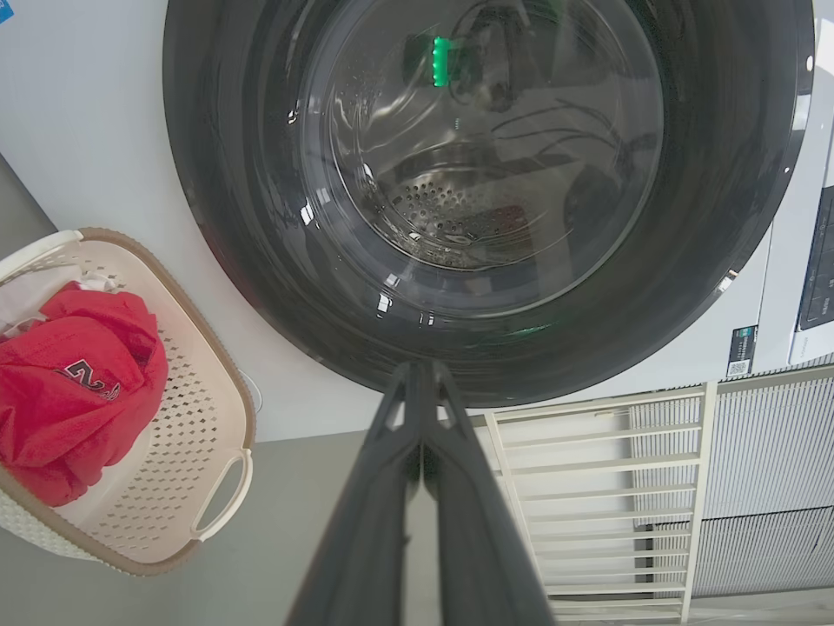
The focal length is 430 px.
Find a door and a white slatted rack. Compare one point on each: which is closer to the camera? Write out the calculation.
Door: pixel (229, 216), depth ≈ 37.4 cm
White slatted rack: pixel (602, 488), depth ≈ 175.2 cm
Comparison: 37.4 < 175.2
Closer: door
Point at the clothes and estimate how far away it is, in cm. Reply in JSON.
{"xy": [56, 391], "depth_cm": 30.3}
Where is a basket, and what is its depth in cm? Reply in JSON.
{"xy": [212, 366], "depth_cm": 48.8}
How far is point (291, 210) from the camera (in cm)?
38.2
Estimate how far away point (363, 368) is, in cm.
44.6
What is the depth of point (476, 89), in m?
0.357
